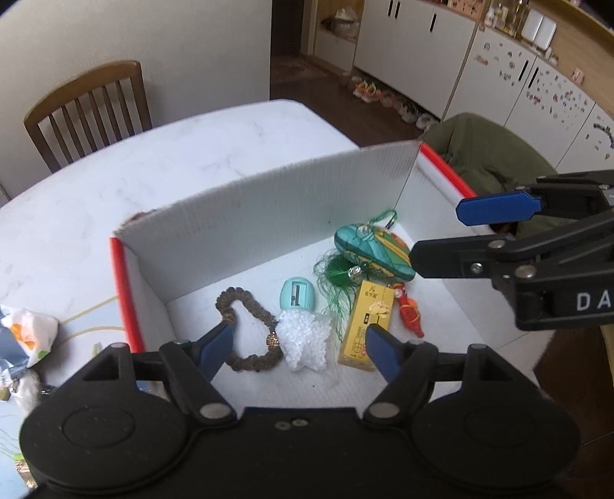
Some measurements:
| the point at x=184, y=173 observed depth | 13.6in |
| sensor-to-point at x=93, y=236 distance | 11.2in |
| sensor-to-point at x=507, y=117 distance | 46.6in |
